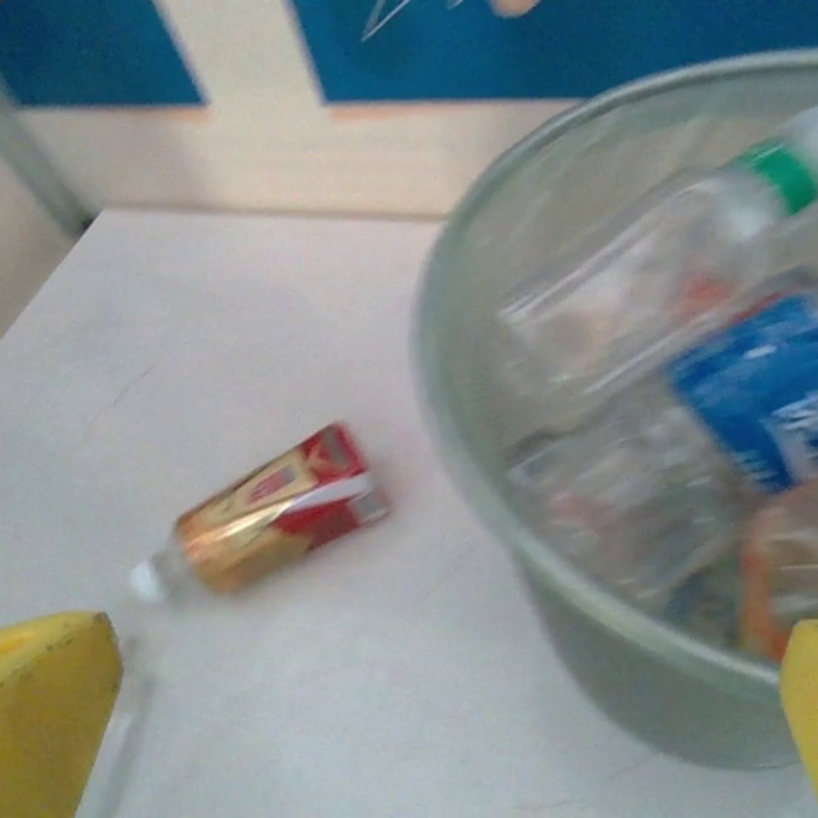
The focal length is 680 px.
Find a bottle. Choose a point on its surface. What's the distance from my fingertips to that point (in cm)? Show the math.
Where the fingertips would meet: at (449, 647), depth ≈ 9.4 cm
Bottle: at (654, 274), depth ≈ 23.8 cm
Ahead = object depth − fingertip depth = 23.8 − 9.4 = 14.4 cm
Right of the fingertips ≈ 7.5 cm
Down from the fingertips ≈ -8.1 cm
Total distance = √(ahead² + right² + down²) = √(14.4² + 7.5² + (-8.1)²) = 18.1 cm
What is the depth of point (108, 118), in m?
0.703
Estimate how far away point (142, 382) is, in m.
0.636
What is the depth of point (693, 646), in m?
0.158
